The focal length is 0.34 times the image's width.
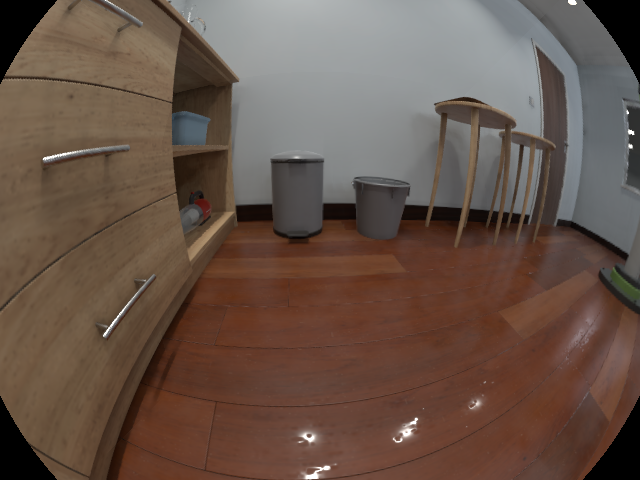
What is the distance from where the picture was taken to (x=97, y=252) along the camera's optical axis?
201 mm

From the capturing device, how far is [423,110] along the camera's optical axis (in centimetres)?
101.9

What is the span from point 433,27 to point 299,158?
4.447ft

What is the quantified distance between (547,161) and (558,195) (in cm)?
145.1

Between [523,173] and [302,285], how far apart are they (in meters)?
2.084

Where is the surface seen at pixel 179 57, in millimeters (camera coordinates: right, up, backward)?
(-460, 598, -409)

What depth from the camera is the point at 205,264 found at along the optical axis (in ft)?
2.332

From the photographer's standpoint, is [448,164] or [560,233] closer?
[448,164]

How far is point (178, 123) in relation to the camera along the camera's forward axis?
53.3 centimetres

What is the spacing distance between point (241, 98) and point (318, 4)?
76.6cm

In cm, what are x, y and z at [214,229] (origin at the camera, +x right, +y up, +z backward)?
(-44.1, 4.4, -82.2)

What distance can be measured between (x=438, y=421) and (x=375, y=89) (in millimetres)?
1365

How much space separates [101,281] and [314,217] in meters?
0.835

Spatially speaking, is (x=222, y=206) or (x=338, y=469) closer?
(x=338, y=469)

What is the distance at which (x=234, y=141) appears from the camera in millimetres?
1011

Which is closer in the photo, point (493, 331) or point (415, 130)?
point (493, 331)

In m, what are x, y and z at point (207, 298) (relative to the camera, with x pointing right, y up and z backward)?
(-0.329, -0.171, -0.553)

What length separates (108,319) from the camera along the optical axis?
8.14 inches

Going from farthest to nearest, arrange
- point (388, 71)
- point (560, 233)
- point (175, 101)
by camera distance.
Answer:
point (560, 233) > point (388, 71) > point (175, 101)

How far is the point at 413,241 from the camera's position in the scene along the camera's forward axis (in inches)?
38.19

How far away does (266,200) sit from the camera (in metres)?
1.163

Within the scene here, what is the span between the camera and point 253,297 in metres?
0.577

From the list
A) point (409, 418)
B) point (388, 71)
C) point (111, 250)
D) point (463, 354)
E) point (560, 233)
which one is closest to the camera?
point (111, 250)
